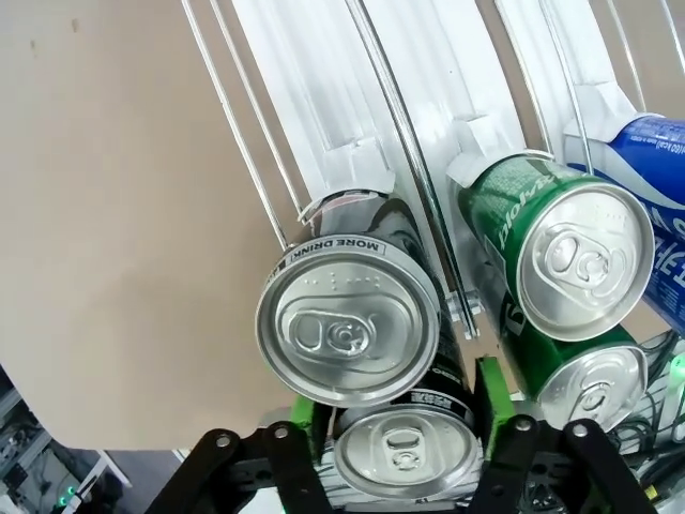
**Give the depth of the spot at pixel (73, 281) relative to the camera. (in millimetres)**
It's about 298 millimetres away.

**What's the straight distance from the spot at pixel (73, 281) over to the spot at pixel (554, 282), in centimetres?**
Roughly 37 centimetres in a straight line.

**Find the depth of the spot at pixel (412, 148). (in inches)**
About 9 inches from the camera.

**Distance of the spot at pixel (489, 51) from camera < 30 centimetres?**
yes

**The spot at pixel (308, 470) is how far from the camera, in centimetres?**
The spot at pixel (308, 470) sits about 9 centimetres away.

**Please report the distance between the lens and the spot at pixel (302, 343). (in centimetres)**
Depth: 11 centimetres.

